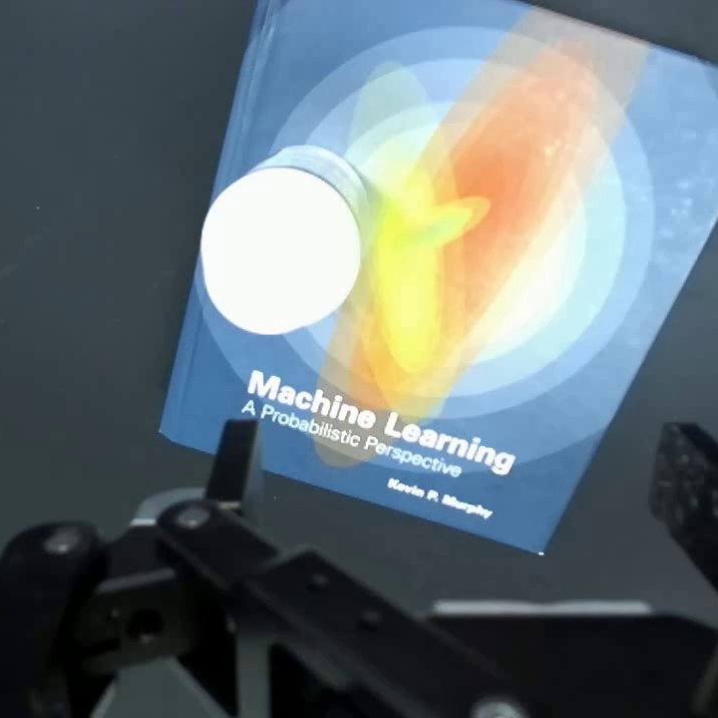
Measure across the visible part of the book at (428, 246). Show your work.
Actual span ≈ 21.2 cm
Endpoints: (215, 180), (663, 320)
Apparent span = √((663 - 215)² + (320 - 180)²) = 469 px
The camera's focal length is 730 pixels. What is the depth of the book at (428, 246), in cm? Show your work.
Depth = focal length × actual span / apparent span = 730 × 21.2 / 469 = 33.0 cm
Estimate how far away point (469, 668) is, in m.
0.07
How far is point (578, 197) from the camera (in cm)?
31.4
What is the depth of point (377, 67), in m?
0.30
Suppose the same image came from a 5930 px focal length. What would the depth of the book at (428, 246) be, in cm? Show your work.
Depth = focal length × actual span / apparent span = 5930 × 21.2 / 469 = 268.1 cm
